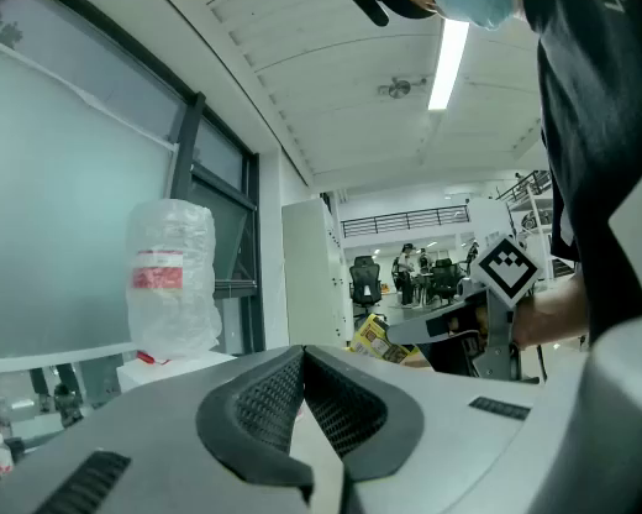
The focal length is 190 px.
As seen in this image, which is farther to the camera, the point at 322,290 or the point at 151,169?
the point at 322,290

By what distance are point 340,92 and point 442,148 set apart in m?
2.110

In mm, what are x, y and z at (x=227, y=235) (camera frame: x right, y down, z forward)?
(-876, -206, 1620)

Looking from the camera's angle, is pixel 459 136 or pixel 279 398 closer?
pixel 279 398

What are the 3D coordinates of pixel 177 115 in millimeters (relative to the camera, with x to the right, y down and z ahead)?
(-1073, -1101, 975)

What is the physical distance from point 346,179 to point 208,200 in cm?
263.1

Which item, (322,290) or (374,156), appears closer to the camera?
(322,290)

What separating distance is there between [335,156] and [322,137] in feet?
1.652

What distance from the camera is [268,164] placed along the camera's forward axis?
2.067 meters

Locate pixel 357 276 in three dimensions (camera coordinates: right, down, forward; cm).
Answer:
(68.8, 36.0, 349.9)

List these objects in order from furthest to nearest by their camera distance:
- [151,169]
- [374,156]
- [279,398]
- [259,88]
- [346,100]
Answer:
[374,156] → [346,100] → [259,88] → [151,169] → [279,398]

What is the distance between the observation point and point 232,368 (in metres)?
0.072

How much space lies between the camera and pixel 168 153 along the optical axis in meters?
0.939

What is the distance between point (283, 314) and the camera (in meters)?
1.719

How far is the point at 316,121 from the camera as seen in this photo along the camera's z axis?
2.105 metres

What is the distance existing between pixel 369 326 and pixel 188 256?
1.629ft

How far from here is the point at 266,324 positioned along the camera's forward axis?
1738 millimetres

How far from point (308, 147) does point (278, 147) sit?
0.676 metres

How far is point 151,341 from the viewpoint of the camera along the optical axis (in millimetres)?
352

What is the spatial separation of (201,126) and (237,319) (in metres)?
1.978

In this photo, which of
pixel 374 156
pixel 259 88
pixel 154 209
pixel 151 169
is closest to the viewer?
pixel 154 209

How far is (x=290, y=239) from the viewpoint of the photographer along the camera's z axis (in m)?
1.845

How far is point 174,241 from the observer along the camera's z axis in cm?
42.4
